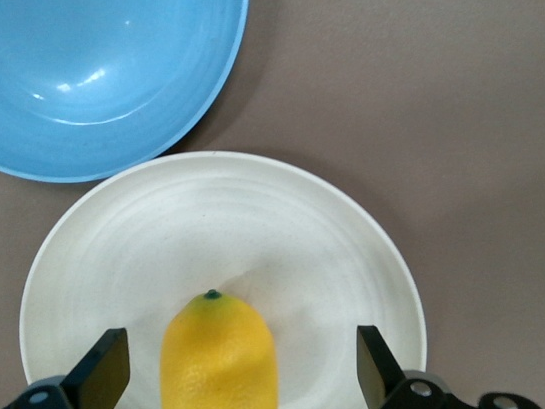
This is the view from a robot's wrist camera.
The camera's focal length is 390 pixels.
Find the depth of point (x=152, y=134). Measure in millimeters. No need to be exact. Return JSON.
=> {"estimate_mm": 200}
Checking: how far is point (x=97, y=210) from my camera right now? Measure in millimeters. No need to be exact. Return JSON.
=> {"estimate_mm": 201}
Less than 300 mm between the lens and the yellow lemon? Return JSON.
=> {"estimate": true}
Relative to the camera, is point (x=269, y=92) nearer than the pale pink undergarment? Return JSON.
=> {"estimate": null}
